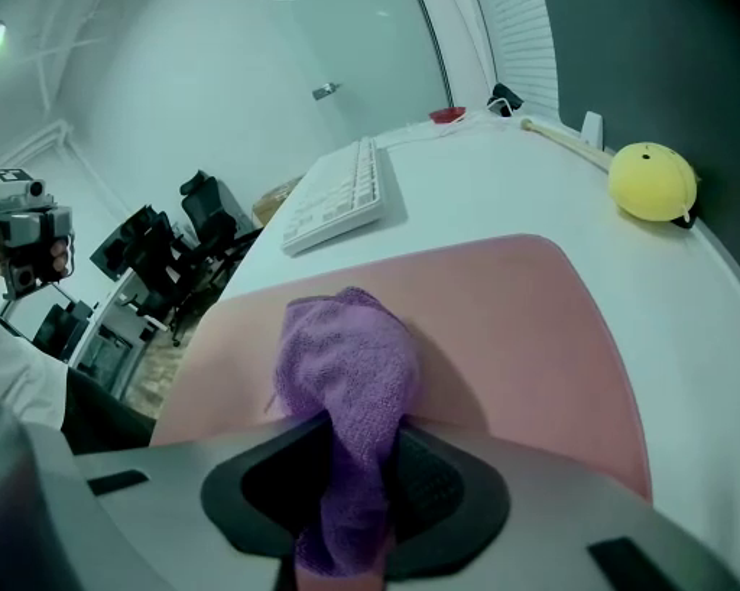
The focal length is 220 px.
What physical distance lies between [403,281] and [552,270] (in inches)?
4.39

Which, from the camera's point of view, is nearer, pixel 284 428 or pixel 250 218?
pixel 284 428

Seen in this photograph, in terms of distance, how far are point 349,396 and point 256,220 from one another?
2654mm

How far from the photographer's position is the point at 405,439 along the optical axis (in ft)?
0.25

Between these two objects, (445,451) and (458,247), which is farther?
(458,247)

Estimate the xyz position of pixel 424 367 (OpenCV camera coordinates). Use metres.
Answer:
(0.032, 0.042, 0.123)

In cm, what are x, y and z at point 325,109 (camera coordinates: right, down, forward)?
(-32.0, -144.8, 139.7)

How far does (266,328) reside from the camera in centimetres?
19.4

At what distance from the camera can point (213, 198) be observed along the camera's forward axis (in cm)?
188.2

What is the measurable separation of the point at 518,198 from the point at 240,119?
7.528 ft

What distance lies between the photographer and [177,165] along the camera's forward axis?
1732mm

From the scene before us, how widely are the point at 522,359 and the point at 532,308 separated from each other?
3.6cm

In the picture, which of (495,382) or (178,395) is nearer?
(495,382)

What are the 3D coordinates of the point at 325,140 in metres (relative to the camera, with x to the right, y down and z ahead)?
(-0.350, -1.287, 1.597)

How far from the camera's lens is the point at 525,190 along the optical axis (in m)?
0.20

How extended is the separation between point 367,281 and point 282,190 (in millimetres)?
1986

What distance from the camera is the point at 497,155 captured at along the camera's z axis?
10.76 inches

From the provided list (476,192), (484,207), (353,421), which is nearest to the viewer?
(353,421)

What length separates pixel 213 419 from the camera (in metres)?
0.14

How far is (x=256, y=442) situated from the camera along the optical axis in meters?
0.06

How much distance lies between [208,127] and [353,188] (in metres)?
2.41

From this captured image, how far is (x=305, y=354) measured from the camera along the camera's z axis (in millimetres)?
111

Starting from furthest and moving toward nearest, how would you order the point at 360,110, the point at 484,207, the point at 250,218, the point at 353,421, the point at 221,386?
the point at 250,218, the point at 360,110, the point at 484,207, the point at 221,386, the point at 353,421
